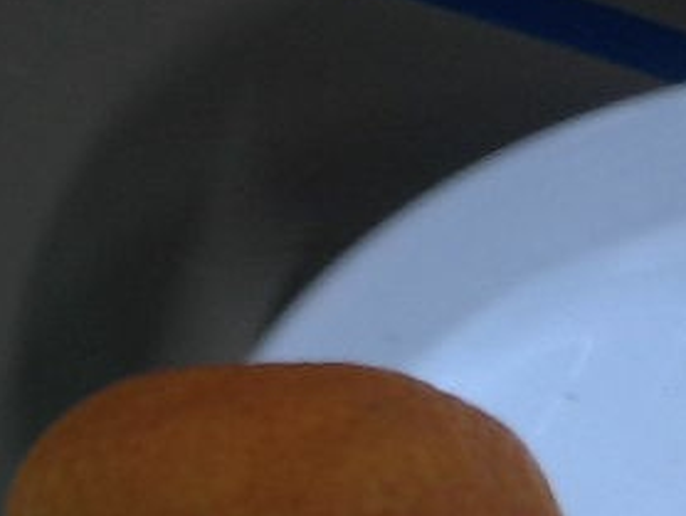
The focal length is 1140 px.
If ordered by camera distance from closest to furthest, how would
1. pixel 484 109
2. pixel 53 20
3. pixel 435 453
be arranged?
pixel 435 453 < pixel 53 20 < pixel 484 109

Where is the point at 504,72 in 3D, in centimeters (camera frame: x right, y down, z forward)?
(3.1, -3.6, 22.9)

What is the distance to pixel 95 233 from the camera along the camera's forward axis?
23.1 cm

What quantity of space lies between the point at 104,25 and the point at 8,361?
7.8 cm

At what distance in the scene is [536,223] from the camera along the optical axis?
23.3 centimetres

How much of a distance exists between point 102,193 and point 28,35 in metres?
0.035

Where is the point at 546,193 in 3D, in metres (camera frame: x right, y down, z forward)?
(0.039, -0.012, 0.229)

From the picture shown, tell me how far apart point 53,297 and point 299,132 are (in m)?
0.063

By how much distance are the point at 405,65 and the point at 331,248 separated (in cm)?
4.2

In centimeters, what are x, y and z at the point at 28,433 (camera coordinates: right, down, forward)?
(-7.1, 4.0, 25.2)

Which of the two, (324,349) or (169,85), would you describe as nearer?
(169,85)

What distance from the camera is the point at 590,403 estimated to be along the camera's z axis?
0.263 metres

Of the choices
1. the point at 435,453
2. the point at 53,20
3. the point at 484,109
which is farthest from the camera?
the point at 484,109

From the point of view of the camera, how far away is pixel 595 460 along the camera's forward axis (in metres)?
0.271

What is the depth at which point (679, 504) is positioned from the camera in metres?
0.282

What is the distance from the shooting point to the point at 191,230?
0.234 metres

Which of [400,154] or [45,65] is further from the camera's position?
[400,154]

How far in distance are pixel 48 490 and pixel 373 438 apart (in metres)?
0.040

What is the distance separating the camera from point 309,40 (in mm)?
220

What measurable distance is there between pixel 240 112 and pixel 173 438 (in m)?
0.101

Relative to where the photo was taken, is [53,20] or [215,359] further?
[215,359]

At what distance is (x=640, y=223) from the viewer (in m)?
0.235

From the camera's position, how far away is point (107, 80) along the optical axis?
217mm
